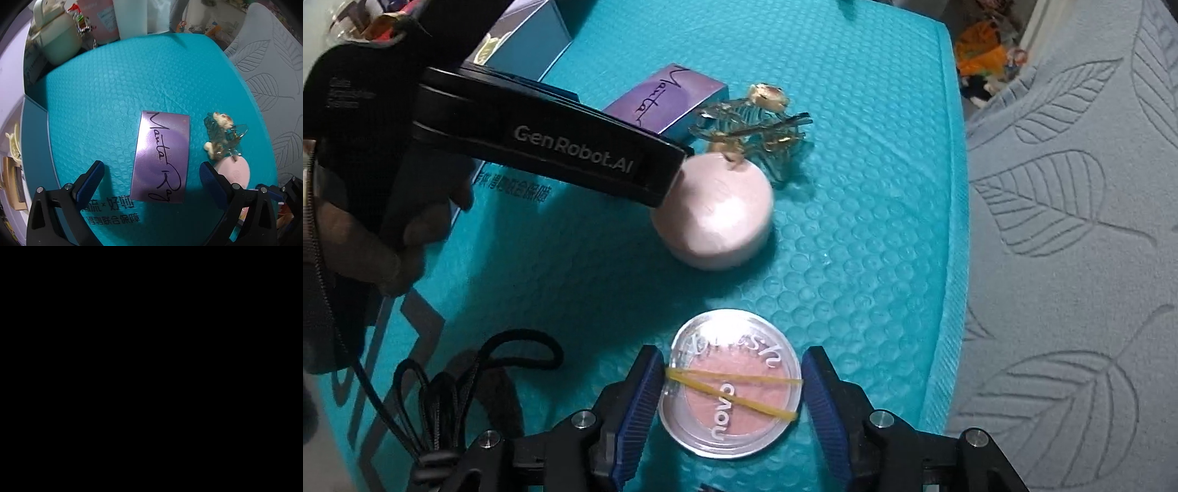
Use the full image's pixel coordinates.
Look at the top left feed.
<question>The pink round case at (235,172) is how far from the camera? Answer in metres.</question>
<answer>0.088 metres</answer>
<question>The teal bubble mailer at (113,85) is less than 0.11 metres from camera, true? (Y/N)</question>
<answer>N</answer>
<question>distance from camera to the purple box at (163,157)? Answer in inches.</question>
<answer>4.0 inches</answer>
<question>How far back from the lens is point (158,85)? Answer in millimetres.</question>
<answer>137 millimetres</answer>
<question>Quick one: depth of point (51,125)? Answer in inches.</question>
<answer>4.9 inches</answer>
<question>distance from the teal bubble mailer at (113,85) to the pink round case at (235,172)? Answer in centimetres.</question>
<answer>17.3 centimetres</answer>
